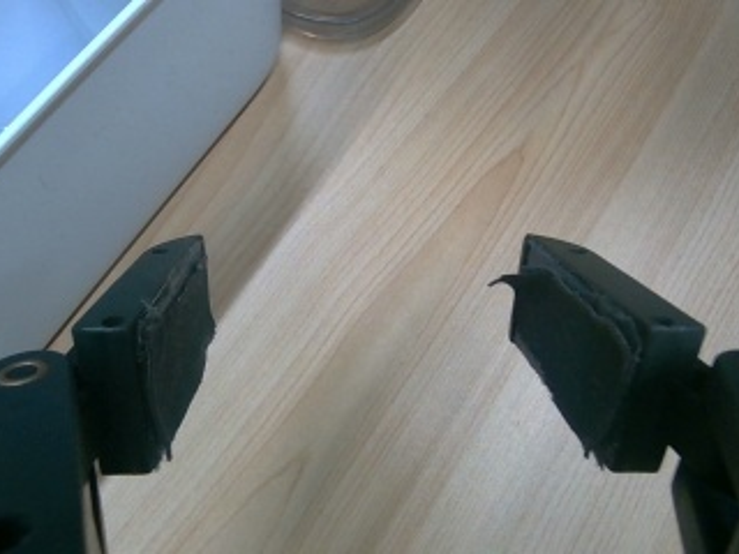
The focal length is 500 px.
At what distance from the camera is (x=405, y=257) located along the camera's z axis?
0.186 m

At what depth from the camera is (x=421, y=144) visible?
0.664 feet

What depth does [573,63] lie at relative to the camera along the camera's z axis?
0.722ft

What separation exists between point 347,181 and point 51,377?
142 mm

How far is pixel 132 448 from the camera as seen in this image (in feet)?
0.248

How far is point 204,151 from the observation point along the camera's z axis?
0.188 meters

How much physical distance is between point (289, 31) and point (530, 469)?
19.7cm

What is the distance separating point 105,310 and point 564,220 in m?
0.168

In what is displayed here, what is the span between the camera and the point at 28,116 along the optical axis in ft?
0.343

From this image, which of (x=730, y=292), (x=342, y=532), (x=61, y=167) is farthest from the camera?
(x=730, y=292)

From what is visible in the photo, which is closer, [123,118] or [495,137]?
[123,118]

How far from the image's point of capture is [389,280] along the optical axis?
18.3 centimetres

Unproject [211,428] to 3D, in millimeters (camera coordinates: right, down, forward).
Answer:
(-52, 50, 161)

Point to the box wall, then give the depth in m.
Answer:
(68,183), 0.128 m

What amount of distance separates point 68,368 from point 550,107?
202mm

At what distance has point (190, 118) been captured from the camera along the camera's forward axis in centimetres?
16.5

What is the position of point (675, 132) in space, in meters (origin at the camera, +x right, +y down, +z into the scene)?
(0.122, -0.058, 0.211)

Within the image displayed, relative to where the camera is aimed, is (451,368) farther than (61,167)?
Yes
